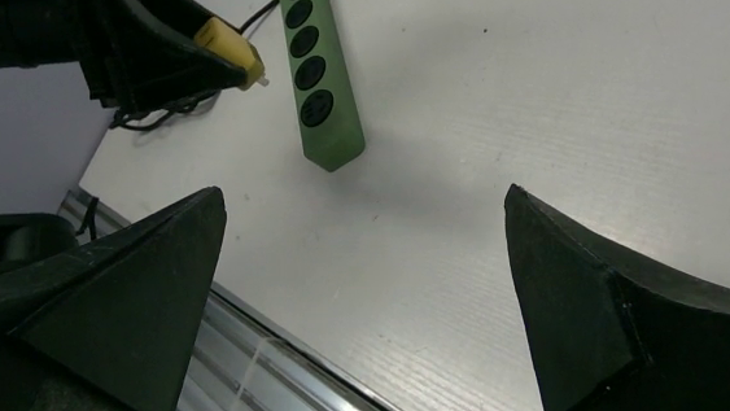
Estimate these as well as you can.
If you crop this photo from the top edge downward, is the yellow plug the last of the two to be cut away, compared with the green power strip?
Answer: No
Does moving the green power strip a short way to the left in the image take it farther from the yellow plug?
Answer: No
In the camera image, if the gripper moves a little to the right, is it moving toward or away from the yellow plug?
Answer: Away from
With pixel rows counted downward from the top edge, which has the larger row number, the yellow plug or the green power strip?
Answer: The green power strip
